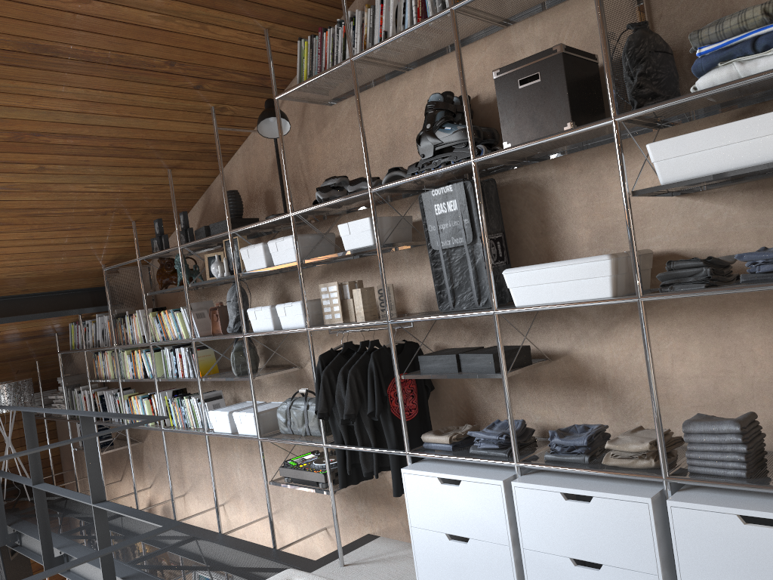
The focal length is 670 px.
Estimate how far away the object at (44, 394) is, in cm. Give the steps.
Edges: (33, 397), (58, 392)
True size ≈ 24.3 cm
Apparent size = √((58 − 33)² + (397 − 392)²) = 25 px
Depth = focal length × true size ÷ apparent size = 670 × 24.3 ÷ 25 = 651.2 cm
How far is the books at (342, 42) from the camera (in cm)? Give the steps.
Edges: (361, 12), (337, 63)
True size ≈ 26.2 cm
Apparent size = √((361 − 337)² + (63 − 12)²) = 56 px
Depth = focal length × true size ÷ apparent size = 670 × 26.2 ÷ 56 = 313.5 cm
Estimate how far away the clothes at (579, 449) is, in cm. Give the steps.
Edges: (549, 447), (609, 438)
True size ≈ 22.6 cm
Apparent size = √((609 − 549)² + (447 − 438)²) = 61 px
Depth = focal length × true size ÷ apparent size = 670 × 22.6 ÷ 61 = 248.2 cm
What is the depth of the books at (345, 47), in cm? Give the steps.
Edges: (342, 22), (342, 63)
True size ≈ 18.9 cm
Apparent size = 63 − 22 = 41 px
Depth = focal length × true size ÷ apparent size = 670 × 18.9 ÷ 41 = 308.9 cm
